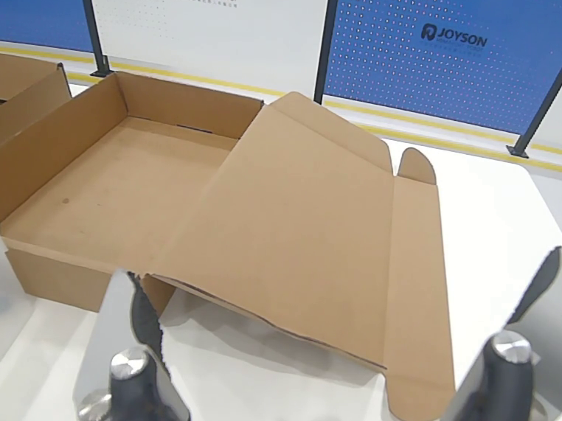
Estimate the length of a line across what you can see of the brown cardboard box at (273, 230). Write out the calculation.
Actual span ≈ 48.2 cm
Endpoints: (8, 140), (445, 289)
Span in the image = √((445 - 8)² + (289 - 140)²) = 462 px
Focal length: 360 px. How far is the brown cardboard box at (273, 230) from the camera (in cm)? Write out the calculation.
Distance = focal length · actual span / span in the image = 360 · 48.2 / 462 = 37.6 cm
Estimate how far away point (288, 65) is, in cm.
229.2
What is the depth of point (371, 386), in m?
0.295
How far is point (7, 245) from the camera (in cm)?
25.3
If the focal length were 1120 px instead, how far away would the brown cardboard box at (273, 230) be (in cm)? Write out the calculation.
Distance = focal length · actual span / span in the image = 1120 · 48.2 / 462 = 116.8 cm
